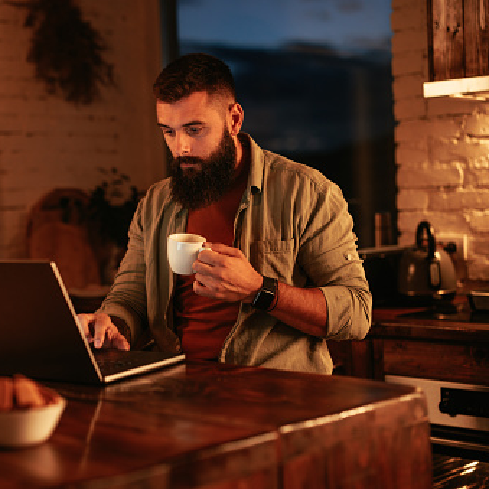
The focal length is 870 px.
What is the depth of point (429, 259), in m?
2.924
